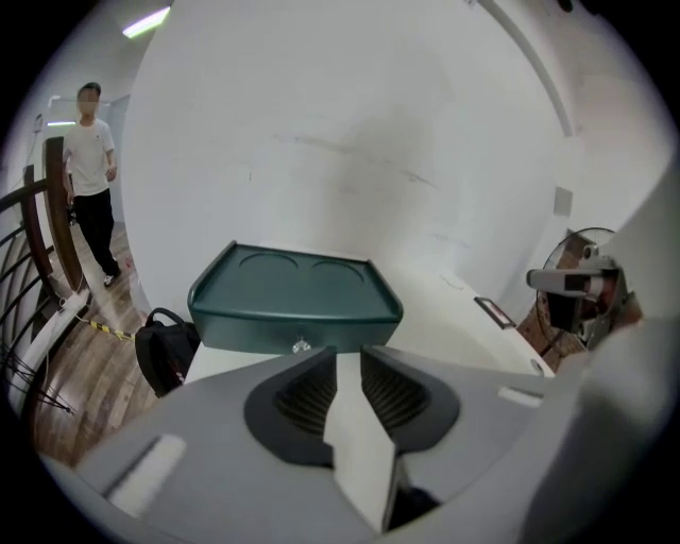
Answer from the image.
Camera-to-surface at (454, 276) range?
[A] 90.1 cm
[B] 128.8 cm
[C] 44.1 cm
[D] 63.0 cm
D
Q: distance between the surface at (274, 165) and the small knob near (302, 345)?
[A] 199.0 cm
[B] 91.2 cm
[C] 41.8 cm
C
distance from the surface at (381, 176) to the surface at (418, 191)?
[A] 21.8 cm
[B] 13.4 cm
B
